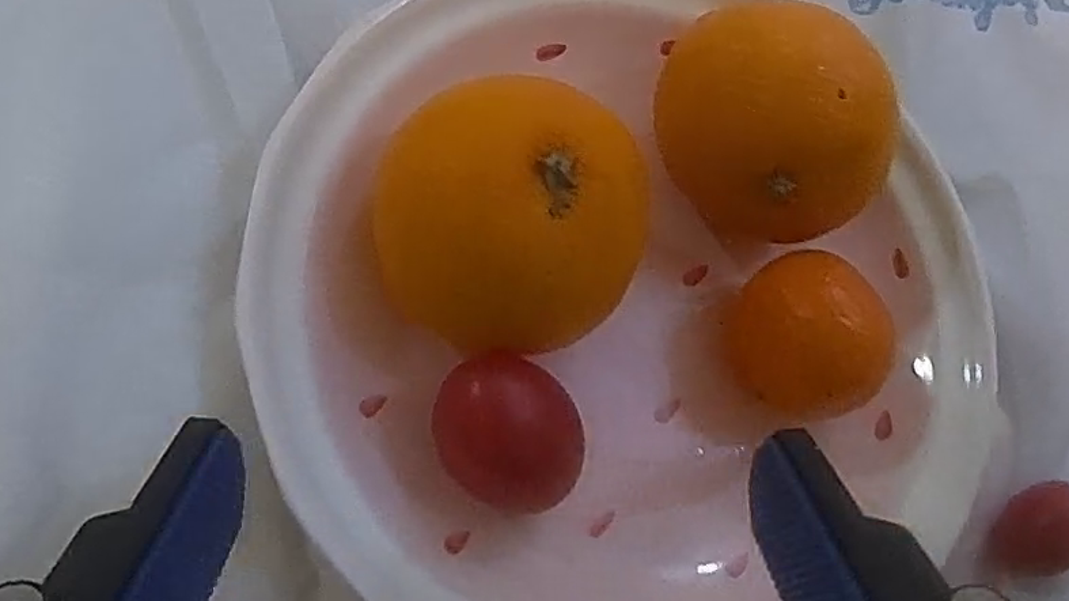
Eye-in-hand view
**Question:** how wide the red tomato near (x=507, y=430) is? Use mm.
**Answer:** Around 35 millimeters, I'd say.

